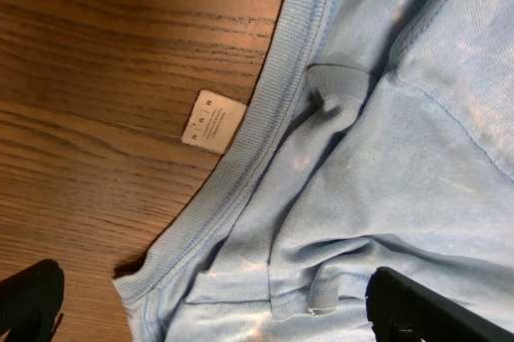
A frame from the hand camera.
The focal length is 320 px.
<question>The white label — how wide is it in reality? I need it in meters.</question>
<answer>0.022m</answer>
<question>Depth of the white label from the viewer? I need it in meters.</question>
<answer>0.149m</answer>
